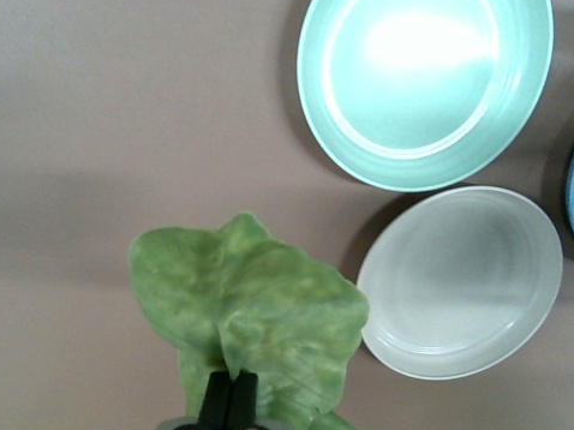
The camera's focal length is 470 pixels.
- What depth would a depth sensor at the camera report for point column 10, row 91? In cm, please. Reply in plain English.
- About 34.0 cm from the camera.
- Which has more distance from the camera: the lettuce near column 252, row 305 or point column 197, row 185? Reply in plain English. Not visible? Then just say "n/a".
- That would be point column 197, row 185.
